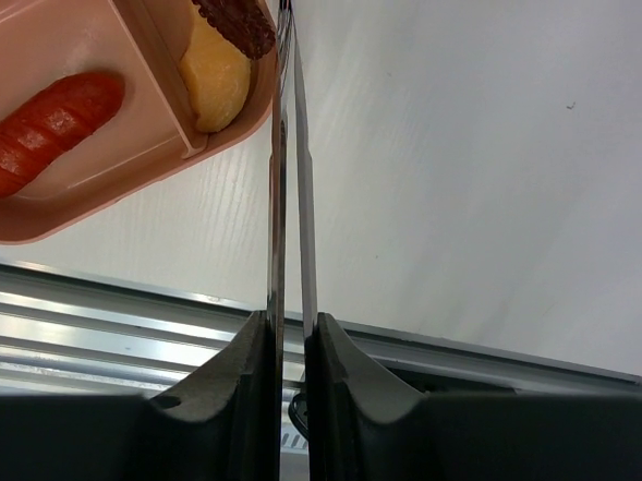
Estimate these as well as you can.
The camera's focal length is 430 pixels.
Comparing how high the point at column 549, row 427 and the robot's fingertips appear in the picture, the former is lower.
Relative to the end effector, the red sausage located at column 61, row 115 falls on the left.
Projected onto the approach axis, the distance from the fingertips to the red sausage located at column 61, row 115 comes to 10.2 cm.
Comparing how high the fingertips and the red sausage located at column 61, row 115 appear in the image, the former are lower.
